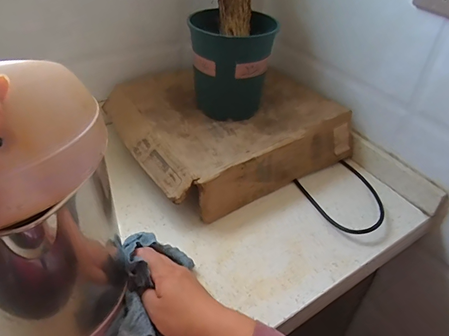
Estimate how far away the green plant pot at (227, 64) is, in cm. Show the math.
Opposite edges: (216, 8), (216, 120)
Physical size ≈ 21.9 cm
Size in pixels = 120 − 8 = 112 px
Focal length ≈ 350 px
Distance from the camera = focal length × physical size ÷ size in pixels = 350 × 21.9 ÷ 112 = 68.4 cm
